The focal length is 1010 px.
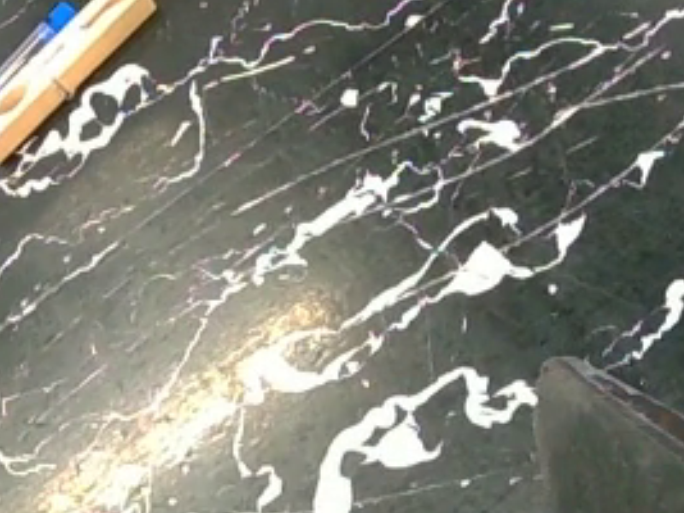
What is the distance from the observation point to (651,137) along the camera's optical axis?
1.082 feet

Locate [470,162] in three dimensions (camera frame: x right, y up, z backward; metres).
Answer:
(0.042, 0.031, -0.341)

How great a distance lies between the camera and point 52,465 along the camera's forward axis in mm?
340

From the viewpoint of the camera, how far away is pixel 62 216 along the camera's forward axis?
371mm

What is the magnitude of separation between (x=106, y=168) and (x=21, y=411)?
9.5 centimetres

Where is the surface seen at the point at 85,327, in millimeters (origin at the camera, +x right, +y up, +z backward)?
(-92, -25, -354)

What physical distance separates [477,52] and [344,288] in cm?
9.5

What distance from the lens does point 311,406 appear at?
32.6 cm

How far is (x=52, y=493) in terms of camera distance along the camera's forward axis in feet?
1.104

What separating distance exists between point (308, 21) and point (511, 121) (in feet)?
0.283

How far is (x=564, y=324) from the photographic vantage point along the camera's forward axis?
31.7 cm

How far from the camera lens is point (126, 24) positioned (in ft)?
1.259

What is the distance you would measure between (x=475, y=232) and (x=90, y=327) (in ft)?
0.454

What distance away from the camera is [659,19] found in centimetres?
34.2

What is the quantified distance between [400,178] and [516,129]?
41 mm

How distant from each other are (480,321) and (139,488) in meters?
0.125

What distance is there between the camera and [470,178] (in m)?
0.339

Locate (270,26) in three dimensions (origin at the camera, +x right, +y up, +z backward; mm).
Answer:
(-27, 86, -377)
